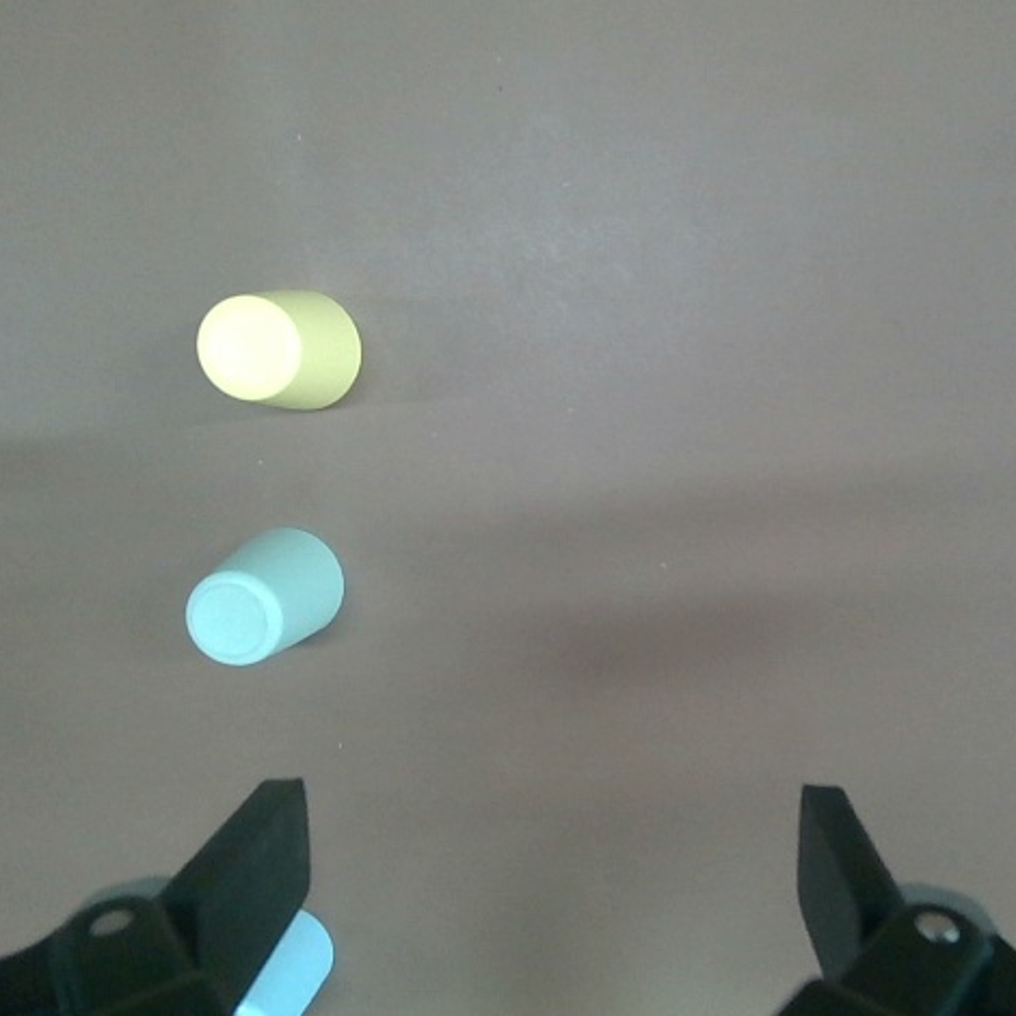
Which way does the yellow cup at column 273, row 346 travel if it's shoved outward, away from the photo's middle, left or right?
left
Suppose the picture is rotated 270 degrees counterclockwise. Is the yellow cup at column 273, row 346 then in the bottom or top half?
top
